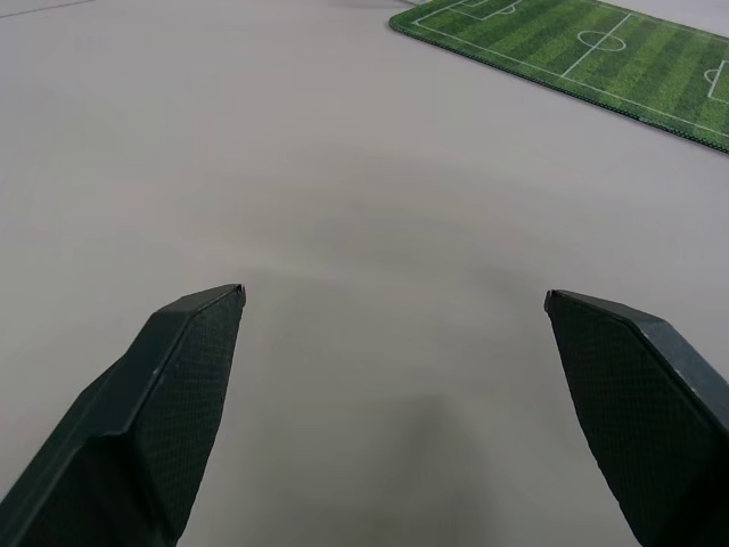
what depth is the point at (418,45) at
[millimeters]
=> 282 mm.
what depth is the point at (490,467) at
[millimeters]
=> 100 mm.
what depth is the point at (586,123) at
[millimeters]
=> 234 mm.
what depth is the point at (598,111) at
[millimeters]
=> 244 mm.
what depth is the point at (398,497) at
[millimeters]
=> 97 mm.
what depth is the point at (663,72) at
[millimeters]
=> 289 mm.
